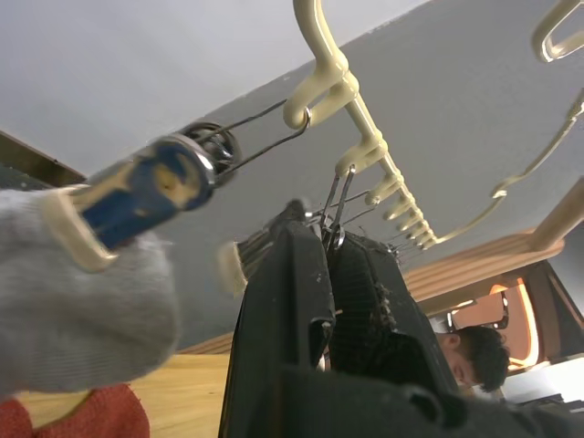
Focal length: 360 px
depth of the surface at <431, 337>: 6.4 cm
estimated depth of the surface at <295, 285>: 6.5 cm
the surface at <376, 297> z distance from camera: 7.0 cm
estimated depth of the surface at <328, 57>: 10.2 cm
